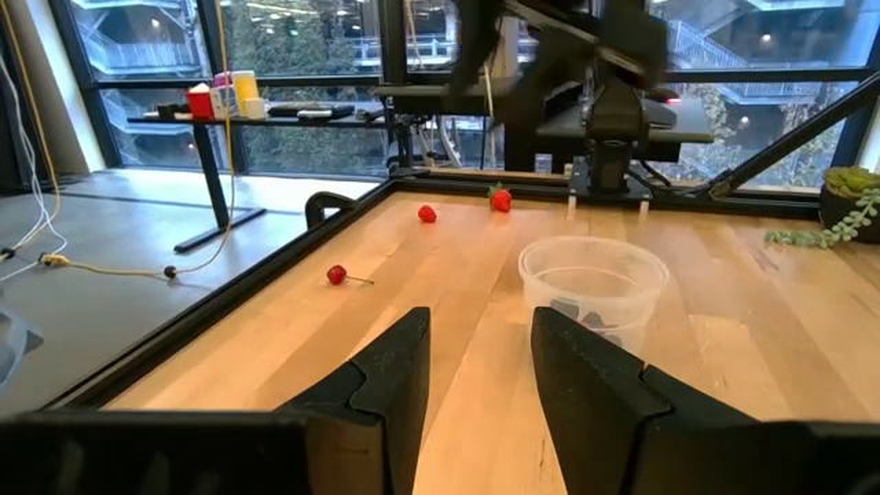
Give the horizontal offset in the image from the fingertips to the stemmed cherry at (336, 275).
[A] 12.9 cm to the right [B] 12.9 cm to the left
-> [B] 12.9 cm to the left
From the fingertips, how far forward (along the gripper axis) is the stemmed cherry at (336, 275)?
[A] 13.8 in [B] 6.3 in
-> [A] 13.8 in
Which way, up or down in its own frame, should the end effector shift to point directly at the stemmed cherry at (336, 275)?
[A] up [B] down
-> [B] down
